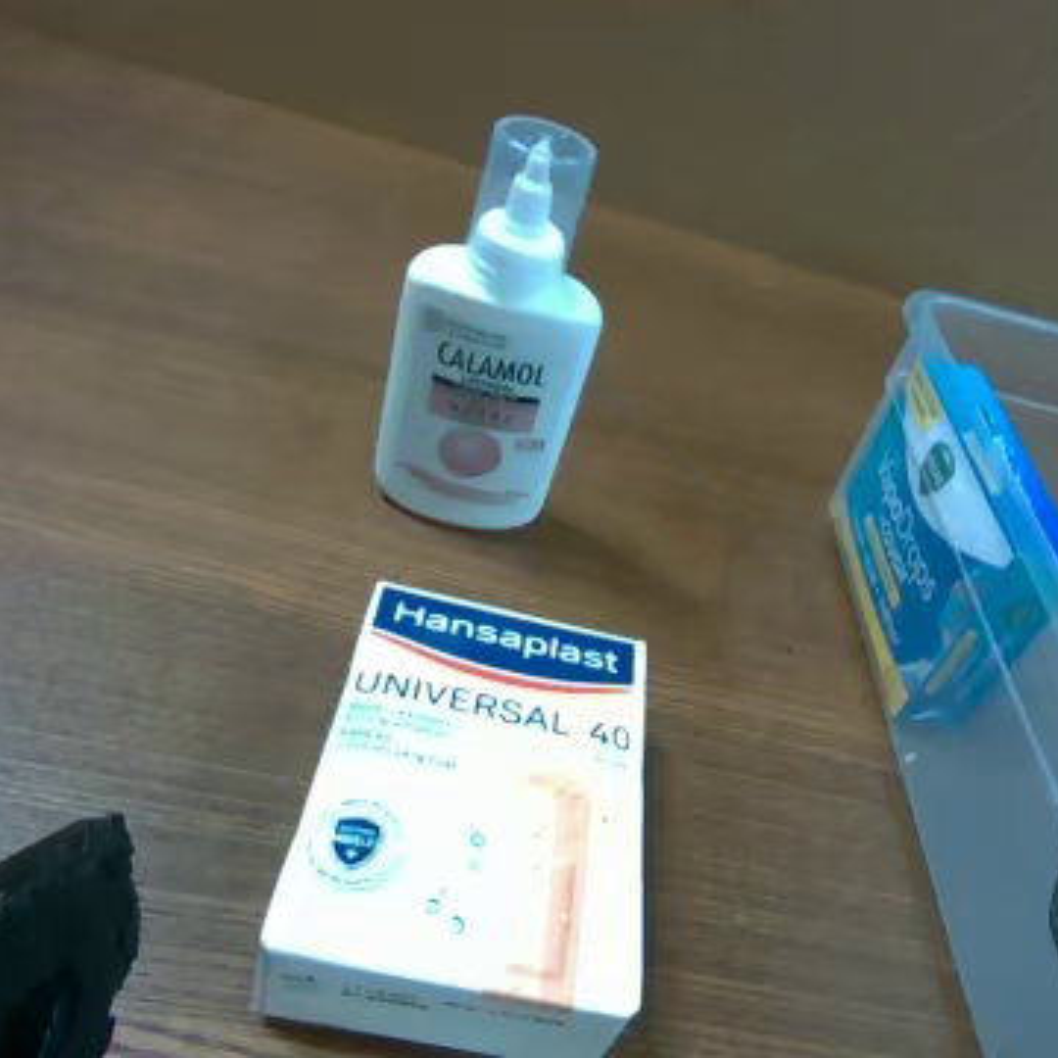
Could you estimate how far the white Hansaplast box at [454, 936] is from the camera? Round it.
20 cm
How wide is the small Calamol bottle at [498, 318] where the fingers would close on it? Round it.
6 cm
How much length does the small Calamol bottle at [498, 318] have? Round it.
14 cm
